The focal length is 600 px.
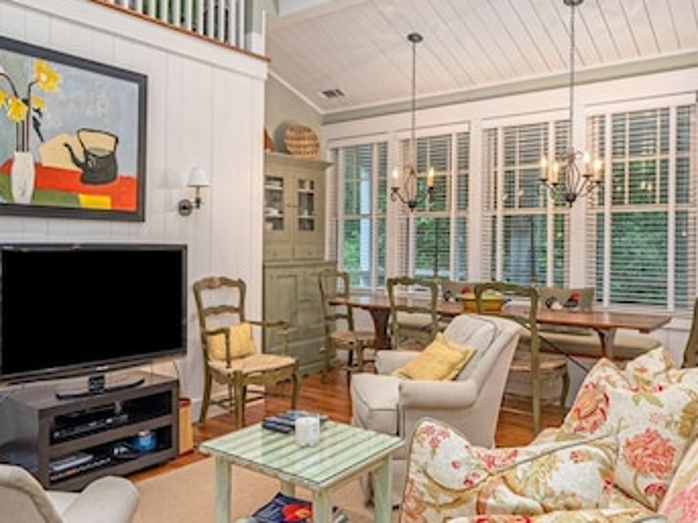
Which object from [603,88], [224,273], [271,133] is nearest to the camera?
[224,273]

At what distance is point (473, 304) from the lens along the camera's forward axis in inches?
189

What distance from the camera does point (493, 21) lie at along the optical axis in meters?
5.13

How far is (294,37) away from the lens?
19.3ft

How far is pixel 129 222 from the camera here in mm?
3750

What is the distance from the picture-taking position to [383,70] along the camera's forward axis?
6.19m

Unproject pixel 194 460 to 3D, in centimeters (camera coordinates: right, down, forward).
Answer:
(-91, 117, 351)

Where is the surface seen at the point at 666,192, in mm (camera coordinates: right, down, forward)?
(2636, -586, 5272)

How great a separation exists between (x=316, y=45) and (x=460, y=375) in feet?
13.1

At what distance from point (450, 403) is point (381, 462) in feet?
2.45

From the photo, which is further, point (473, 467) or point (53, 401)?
point (53, 401)

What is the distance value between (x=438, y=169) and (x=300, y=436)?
178 inches

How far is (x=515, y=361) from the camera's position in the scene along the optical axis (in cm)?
453

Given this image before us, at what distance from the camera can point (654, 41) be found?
16.8 ft

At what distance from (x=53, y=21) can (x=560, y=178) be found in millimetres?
3829

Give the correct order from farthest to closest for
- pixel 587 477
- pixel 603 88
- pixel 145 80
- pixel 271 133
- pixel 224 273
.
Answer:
pixel 271 133
pixel 603 88
pixel 224 273
pixel 145 80
pixel 587 477

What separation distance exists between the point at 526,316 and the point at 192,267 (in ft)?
7.97

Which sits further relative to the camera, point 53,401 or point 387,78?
point 387,78

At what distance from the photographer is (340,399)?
4.98 meters

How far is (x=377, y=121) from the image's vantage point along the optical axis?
6871 mm

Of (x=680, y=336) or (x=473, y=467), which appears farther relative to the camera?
(x=680, y=336)

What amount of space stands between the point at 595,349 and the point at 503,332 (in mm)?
1763

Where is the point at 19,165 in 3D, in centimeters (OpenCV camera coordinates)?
(-179, -52, 314)
